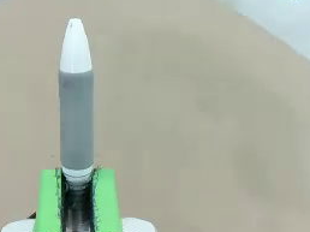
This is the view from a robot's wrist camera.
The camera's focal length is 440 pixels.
Prompt: Quick sanity check: the silver-white pen located at column 77, row 91 more than 23 centimetres out from the camera?
Response: Nope.

Prompt: Is pixel column 247, row 208 less than 24 centimetres from the camera?
Response: Nope.

Prompt: does pixel column 202, row 78 sit closer to the lens than pixel column 131, row 228 does
Response: Nope.

